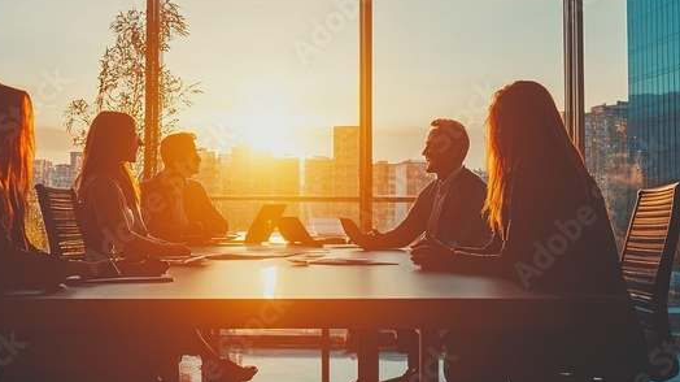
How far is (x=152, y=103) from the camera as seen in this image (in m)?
6.91

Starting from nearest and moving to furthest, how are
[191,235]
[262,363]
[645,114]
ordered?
[191,235], [262,363], [645,114]

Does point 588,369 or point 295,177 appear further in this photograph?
point 295,177

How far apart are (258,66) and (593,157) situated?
113 inches

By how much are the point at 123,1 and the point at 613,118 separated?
4.16 metres

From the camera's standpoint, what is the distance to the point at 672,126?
23.3ft

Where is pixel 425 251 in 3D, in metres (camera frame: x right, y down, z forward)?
(0.28, 0.20, 2.90)

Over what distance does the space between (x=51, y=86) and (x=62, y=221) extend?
336 cm

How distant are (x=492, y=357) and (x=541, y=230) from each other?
18.0 inches

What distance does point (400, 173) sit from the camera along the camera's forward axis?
717 centimetres

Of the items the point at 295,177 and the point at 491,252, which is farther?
the point at 295,177

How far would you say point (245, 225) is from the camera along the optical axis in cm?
723

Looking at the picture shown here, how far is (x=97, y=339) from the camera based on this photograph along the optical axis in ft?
7.87

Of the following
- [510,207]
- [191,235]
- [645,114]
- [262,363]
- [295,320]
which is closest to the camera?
[295,320]

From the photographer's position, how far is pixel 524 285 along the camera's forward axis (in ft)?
7.51

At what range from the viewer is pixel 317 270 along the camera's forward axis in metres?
2.83

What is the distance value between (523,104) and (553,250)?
497 mm

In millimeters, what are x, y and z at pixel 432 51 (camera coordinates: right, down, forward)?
(777, -1178, 7240)

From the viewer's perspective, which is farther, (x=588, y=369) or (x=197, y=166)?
(x=197, y=166)

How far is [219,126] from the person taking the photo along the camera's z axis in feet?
23.6

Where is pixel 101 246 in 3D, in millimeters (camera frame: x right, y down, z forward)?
(-1052, 243, 3755)

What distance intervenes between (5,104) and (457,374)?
1.56 metres

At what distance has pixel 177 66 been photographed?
703 cm
